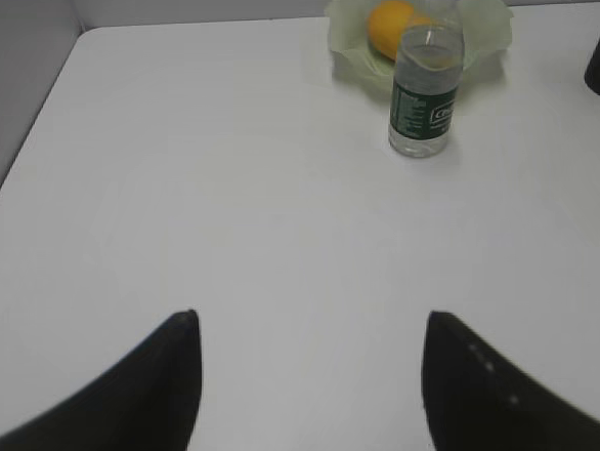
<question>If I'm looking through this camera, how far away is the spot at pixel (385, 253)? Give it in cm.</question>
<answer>43 cm</answer>
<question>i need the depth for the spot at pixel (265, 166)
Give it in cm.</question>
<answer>50 cm</answer>
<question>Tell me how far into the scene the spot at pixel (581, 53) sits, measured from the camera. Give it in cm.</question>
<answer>60 cm</answer>
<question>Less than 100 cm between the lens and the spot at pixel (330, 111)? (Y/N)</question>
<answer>Y</answer>
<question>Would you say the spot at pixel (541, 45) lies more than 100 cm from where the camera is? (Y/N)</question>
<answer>N</answer>
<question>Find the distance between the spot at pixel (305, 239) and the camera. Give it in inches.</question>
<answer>17 in</answer>
